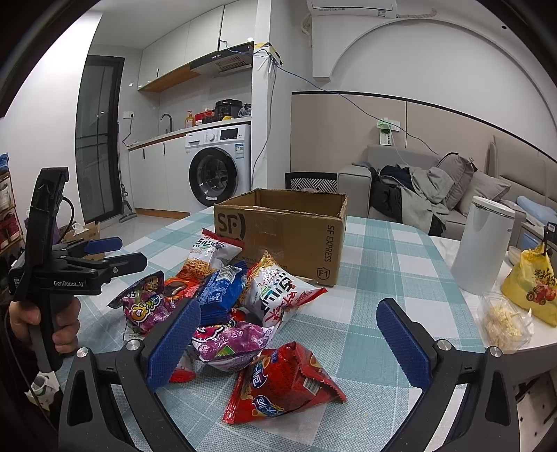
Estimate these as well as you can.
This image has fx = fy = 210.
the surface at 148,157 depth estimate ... 189.1 centimetres
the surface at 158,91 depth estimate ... 198.8 centimetres
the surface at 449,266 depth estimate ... 51.4 centimetres
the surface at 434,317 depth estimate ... 22.5 centimetres
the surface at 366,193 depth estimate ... 109.4 centimetres
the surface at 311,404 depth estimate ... 12.9 centimetres
